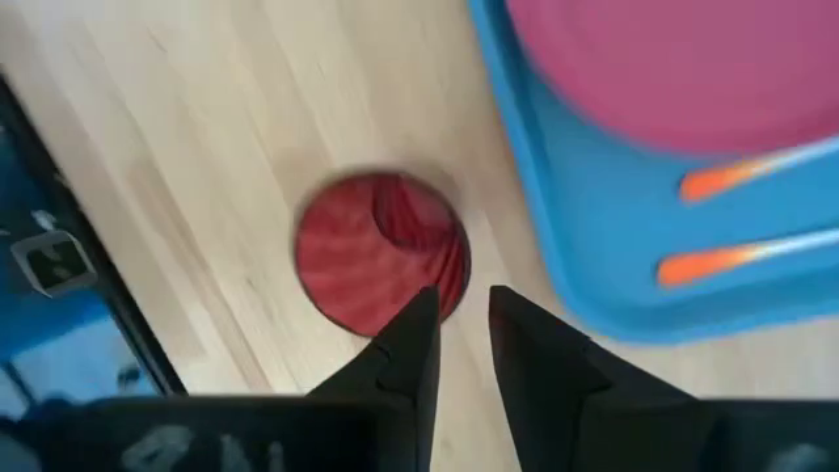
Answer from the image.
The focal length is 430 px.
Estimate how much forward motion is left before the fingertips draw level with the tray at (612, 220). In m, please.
0.167
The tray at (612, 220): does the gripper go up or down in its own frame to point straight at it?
down
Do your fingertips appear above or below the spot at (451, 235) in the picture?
below
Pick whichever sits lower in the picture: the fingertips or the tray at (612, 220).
the fingertips
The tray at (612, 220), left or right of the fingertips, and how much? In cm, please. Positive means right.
11.8
